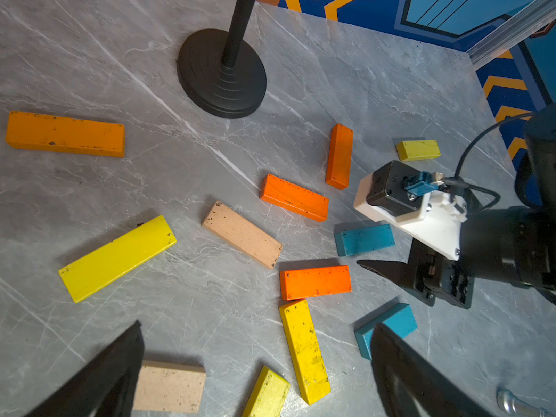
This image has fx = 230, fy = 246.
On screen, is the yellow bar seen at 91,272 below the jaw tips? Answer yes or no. No.
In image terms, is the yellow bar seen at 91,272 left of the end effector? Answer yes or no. Yes.
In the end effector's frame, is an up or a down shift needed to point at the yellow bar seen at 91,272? Down.
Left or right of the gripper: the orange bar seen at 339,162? Right.
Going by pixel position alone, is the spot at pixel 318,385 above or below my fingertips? Below.
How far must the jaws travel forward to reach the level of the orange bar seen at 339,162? 0.255 m.
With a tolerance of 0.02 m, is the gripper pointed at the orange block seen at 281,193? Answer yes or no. No.
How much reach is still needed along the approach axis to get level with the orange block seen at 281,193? 0.195 m.
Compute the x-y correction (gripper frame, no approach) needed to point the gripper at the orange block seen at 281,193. Right by 0.027 m and down by 0.028 m.
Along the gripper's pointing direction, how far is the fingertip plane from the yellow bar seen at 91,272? 0.088 m.
